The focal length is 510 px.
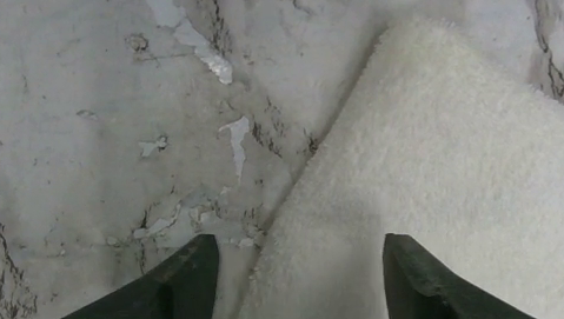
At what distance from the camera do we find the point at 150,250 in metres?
0.15

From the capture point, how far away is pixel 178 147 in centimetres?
15.6

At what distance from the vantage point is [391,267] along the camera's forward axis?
13.7 cm

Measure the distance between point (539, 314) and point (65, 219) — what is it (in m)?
0.16

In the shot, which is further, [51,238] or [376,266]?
[376,266]

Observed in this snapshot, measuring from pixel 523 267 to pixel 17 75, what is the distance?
6.78 inches

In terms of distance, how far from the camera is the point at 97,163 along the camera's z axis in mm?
150

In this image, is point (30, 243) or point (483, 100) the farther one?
point (483, 100)

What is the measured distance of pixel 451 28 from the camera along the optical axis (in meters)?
0.18

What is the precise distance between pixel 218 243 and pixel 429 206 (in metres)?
0.07

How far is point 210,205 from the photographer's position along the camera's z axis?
0.519 feet

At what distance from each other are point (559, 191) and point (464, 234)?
40 millimetres

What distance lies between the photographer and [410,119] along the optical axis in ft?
0.55

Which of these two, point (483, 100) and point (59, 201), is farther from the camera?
point (483, 100)

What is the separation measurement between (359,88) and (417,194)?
40mm

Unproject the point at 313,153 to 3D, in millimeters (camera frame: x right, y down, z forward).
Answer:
(11, -2, 167)

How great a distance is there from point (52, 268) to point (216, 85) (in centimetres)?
7.0

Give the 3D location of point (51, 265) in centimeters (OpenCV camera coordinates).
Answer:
(-6.4, 3.0, 14.7)

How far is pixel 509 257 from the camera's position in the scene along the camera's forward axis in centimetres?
17.3

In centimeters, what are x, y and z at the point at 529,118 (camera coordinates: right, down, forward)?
(8.7, -1.5, 17.3)

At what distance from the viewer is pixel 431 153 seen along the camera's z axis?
0.550 feet
